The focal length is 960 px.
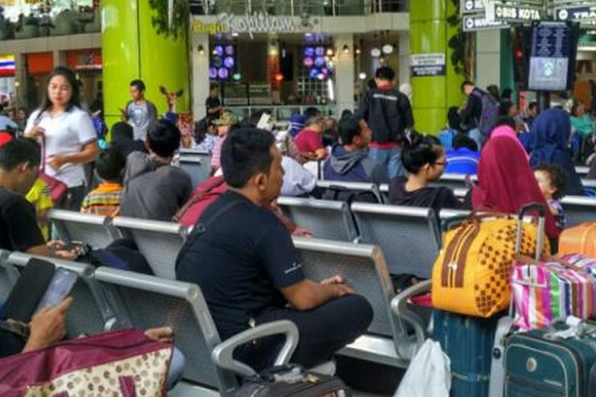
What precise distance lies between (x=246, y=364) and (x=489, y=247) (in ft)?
3.41

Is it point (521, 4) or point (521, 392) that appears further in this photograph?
point (521, 4)

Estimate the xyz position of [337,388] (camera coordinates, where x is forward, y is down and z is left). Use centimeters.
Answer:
(322, 64, -13)

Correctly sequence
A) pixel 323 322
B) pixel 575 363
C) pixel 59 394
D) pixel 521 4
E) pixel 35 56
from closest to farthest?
pixel 59 394
pixel 575 363
pixel 323 322
pixel 521 4
pixel 35 56

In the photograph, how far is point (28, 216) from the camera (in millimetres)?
4580

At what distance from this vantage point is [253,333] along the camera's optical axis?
3434 millimetres

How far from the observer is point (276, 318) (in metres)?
3.70

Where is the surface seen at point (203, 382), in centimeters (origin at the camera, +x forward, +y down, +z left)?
(382, 73, 38)

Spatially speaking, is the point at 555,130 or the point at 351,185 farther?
the point at 555,130

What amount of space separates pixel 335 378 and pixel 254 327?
437 millimetres

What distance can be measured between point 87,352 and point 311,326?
1.26m

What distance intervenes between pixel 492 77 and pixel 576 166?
12.9 metres

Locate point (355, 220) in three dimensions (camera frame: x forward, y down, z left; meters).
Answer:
(5.11, 0.12, -0.31)

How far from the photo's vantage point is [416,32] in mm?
19830

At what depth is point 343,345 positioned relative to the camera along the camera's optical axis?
12.8 ft

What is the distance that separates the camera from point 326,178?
7389 mm

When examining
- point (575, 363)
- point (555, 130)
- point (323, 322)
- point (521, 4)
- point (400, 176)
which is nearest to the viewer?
point (575, 363)

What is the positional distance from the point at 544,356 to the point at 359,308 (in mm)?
862

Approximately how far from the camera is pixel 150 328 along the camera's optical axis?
379 centimetres

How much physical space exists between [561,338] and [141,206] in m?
3.22

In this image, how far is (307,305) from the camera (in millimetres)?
3706

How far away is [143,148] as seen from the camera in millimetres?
9121

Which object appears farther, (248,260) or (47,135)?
(47,135)
